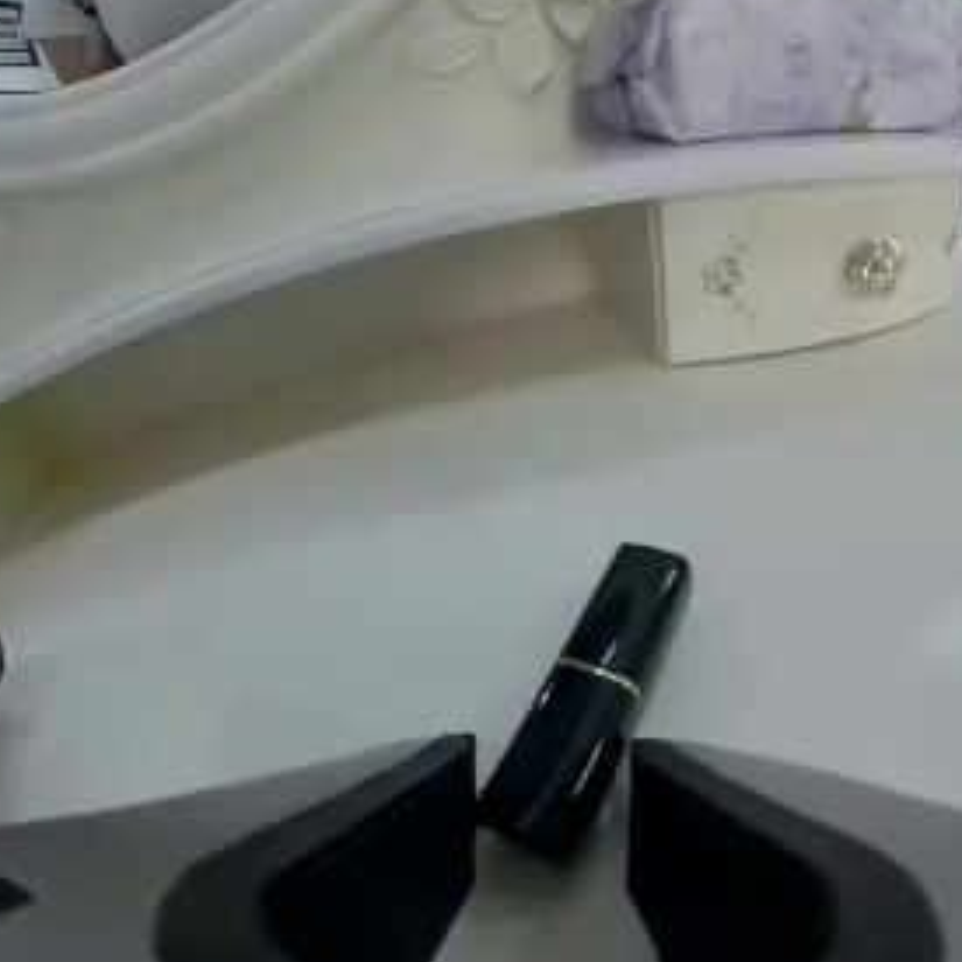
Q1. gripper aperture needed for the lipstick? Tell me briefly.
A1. The breadth of the lipstick is about 2.2 centimetres.

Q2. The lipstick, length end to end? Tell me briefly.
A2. The span of the lipstick along its longest direction is 7.6 centimetres.

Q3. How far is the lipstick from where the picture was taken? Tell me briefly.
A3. The range from the camera to the lipstick is 11.8 centimetres.

